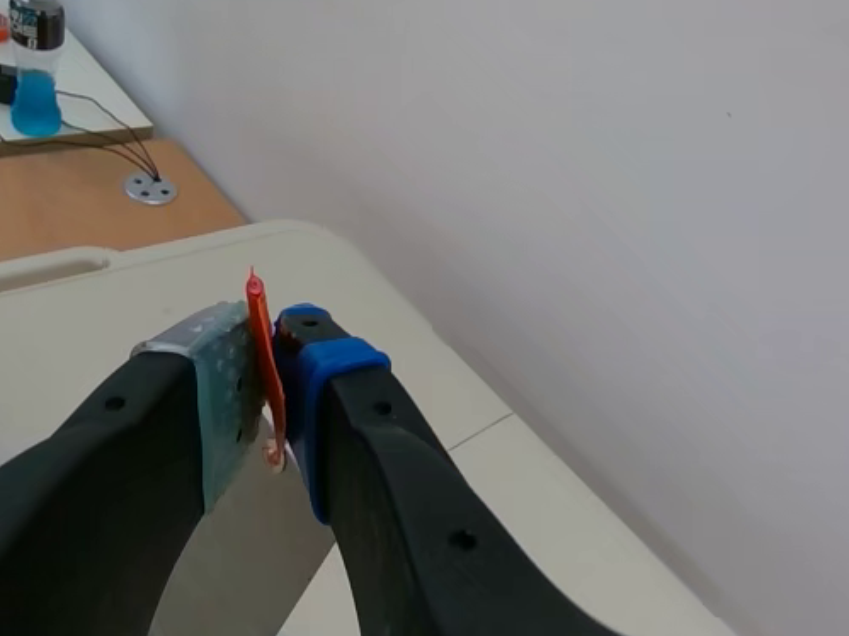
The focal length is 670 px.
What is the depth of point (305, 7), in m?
0.78
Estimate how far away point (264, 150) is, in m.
0.91
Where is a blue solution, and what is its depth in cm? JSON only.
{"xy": [38, 114], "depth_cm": 96.0}
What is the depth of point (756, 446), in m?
0.53
